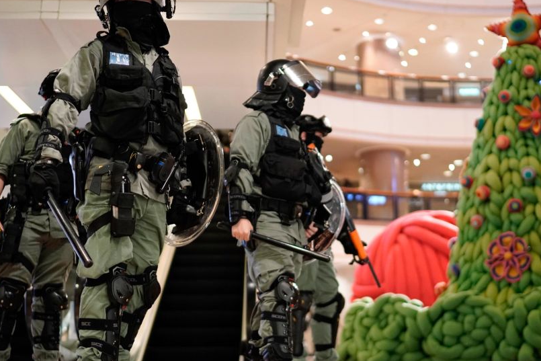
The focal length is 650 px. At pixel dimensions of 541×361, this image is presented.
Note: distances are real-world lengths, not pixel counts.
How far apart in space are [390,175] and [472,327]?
12.9m

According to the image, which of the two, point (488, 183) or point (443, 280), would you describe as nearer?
point (488, 183)

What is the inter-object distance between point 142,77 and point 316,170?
134 centimetres

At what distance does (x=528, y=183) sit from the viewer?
6247 mm

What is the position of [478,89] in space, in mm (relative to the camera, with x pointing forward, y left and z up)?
(18739, -6019, 2622)

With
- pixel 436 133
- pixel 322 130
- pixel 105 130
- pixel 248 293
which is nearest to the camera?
pixel 105 130

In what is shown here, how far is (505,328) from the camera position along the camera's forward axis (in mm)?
5879

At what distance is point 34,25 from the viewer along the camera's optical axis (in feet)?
17.9

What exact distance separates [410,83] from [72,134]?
54.0 ft

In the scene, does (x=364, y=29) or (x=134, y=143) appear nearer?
(x=134, y=143)

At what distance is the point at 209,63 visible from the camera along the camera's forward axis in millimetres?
5863

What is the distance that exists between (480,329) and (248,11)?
138 inches

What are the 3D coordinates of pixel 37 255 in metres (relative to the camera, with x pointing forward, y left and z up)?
(4.02, 1.40, -0.46)

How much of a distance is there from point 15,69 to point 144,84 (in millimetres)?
3438

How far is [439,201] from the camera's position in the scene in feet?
51.3

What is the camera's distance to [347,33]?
20.6 m

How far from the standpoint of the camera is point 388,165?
1872 cm

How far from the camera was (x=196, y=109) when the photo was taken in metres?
6.44

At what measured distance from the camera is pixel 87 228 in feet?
9.46

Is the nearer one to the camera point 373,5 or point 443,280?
point 443,280

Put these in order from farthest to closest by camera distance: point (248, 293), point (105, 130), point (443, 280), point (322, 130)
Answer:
point (443, 280)
point (248, 293)
point (322, 130)
point (105, 130)

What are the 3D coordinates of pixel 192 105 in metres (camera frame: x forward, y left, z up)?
(6.38, 0.75, 0.72)

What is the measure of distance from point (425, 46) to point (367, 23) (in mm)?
2587
